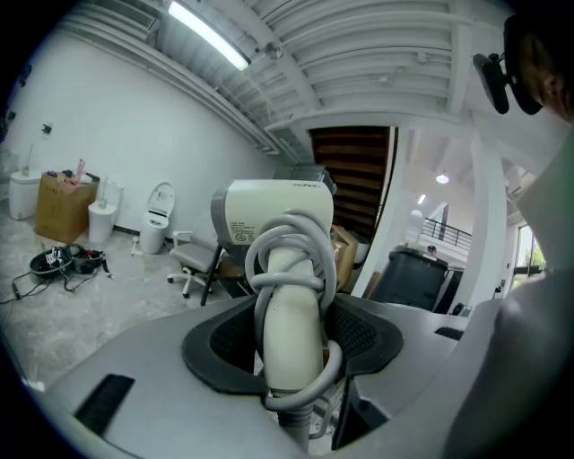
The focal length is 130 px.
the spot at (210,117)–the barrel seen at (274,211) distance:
2.84 meters.
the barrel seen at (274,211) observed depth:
0.11 meters.
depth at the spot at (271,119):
2.09 meters.
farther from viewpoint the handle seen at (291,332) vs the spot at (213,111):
The spot at (213,111).
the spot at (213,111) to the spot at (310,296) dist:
2.97 meters.
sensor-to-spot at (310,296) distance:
0.08 meters.
